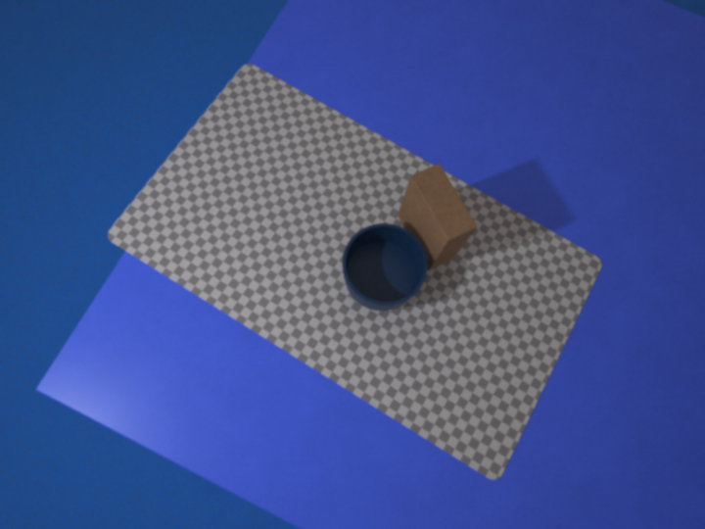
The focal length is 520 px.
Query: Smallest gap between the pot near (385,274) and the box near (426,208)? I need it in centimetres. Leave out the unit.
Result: 0.8
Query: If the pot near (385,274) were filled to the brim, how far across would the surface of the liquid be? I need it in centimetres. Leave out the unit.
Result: 10.5
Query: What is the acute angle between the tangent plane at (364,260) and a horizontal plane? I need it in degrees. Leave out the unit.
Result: 0
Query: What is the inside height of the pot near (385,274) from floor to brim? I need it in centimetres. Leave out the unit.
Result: 5.0
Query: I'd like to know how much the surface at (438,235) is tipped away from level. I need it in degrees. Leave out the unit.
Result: 90
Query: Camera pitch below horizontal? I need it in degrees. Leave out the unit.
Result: 73
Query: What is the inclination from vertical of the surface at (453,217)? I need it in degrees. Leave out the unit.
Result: 90
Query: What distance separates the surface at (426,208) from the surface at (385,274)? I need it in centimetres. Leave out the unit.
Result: 13.3
